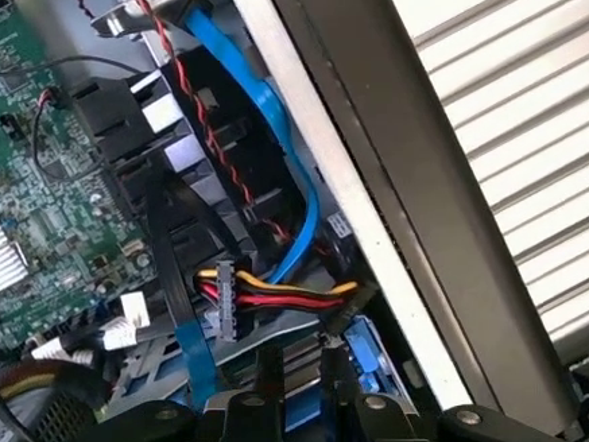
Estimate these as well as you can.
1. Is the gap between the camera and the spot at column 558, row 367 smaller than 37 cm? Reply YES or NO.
YES
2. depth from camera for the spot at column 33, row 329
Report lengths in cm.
~32.4 cm
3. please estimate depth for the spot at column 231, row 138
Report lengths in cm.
~22.9 cm
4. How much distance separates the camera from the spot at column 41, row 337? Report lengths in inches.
~12.5 in
